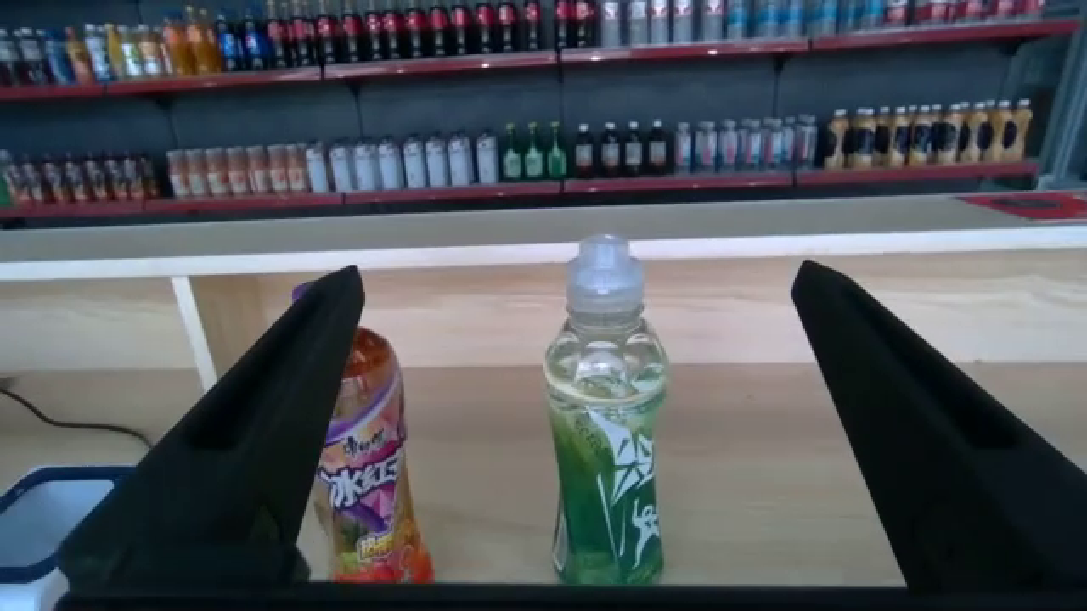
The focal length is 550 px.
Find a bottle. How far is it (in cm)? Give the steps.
Pixel: (605, 362)
Edges: (549, 409), (658, 409)
Size in pixels = 658 − 549 = 109 px
Physical size ≈ 5.3 cm
Depth = focal length × physical size ÷ size in pixels = 550 × 5.3 ÷ 109 = 26.7 cm
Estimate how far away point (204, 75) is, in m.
1.80
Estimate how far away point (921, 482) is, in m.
0.08
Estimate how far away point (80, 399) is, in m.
0.59
